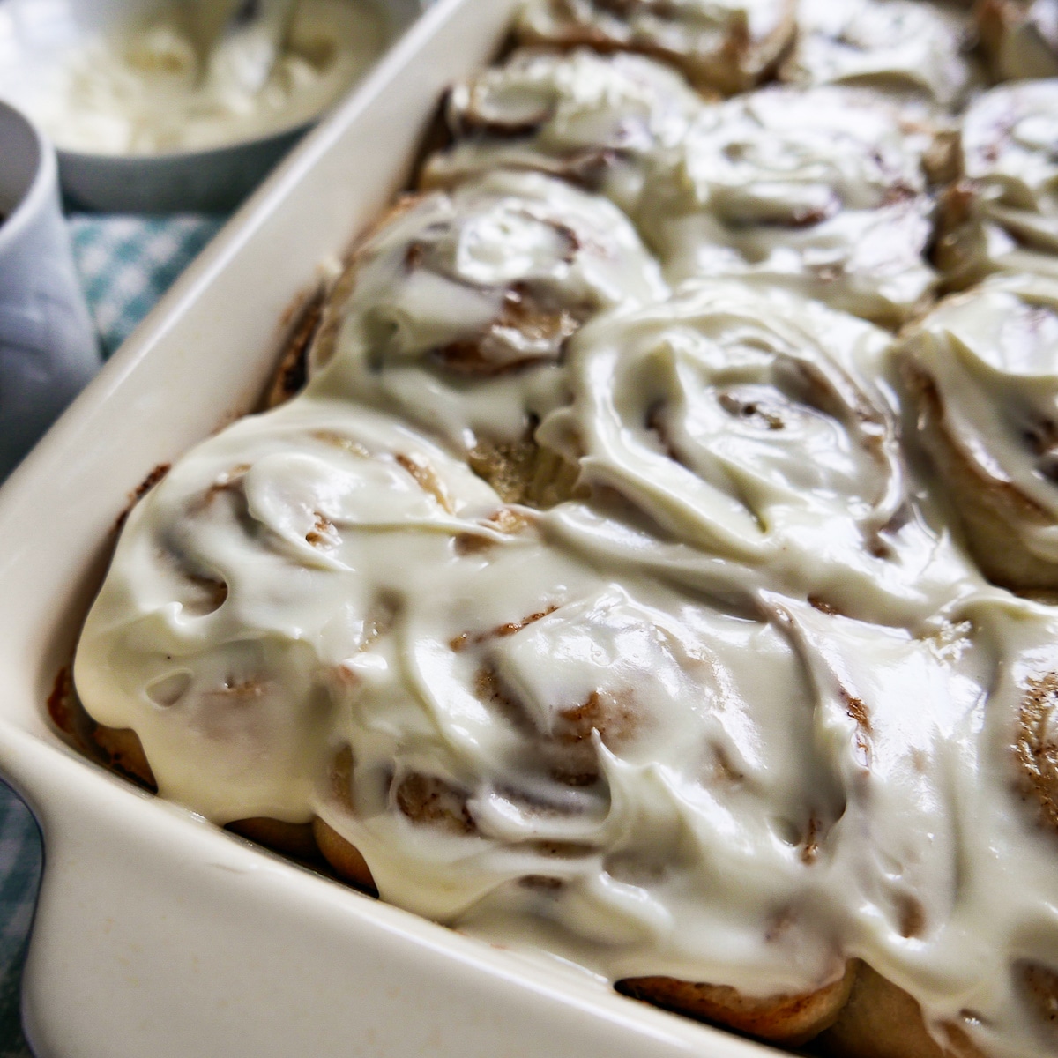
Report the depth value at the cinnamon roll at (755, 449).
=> 28.7 centimetres
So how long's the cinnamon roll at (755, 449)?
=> 8.0 centimetres
